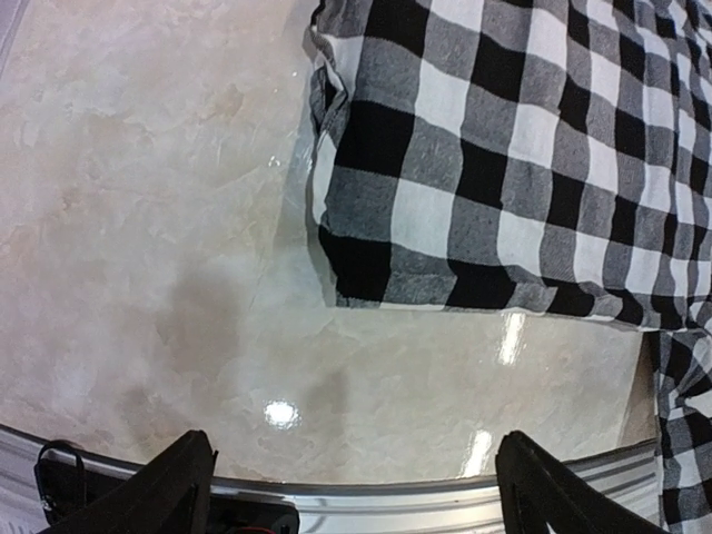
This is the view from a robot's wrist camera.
pixel (67, 116) distance from viewpoint (centimeters): 17.5
pixel (605, 117) z distance from camera (centimeters): 24.8
closer one (pixel (215, 63), pixel (559, 118)): pixel (215, 63)
estimated depth of pixel (116, 241) (centimeters): 19.1
range pixel (215, 63) to pixel (116, 241) (centimeters): 11.9
direct distance pixel (67, 116)–pixel (559, 118) (centimeters): 33.0
